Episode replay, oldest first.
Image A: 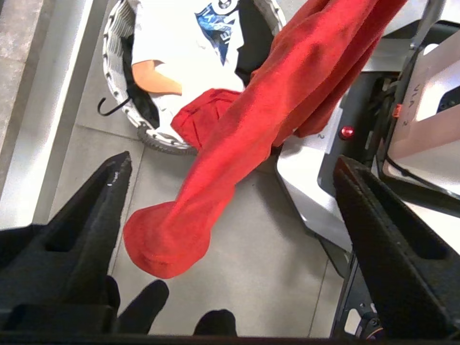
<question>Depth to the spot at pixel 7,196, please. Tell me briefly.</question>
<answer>Depth: 758 mm.</answer>
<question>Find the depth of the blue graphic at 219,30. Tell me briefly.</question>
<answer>About 604 mm.</answer>
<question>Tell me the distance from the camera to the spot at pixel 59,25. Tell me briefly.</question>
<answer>779 mm or so.</answer>
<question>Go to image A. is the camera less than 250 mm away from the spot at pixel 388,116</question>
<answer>no</answer>
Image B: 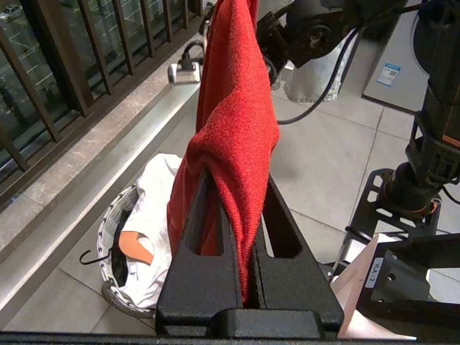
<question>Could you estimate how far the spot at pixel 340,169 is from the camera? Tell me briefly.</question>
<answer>Estimated at 1387 mm.</answer>
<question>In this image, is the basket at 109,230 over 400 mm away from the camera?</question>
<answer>yes</answer>
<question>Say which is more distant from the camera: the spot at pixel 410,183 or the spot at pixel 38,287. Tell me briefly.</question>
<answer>Farther: the spot at pixel 38,287</answer>
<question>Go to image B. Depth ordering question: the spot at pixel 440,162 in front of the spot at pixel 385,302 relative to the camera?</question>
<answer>no</answer>
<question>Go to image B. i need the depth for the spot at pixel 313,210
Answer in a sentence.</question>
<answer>Its depth is about 1250 mm.</answer>
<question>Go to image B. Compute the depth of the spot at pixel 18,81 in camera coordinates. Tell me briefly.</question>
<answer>Close to 797 mm.</answer>
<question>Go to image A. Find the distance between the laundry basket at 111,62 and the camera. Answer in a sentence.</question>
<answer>The depth is 631 mm.</answer>
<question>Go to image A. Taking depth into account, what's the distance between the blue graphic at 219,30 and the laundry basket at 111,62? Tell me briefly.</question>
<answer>Straight line: 232 mm.</answer>
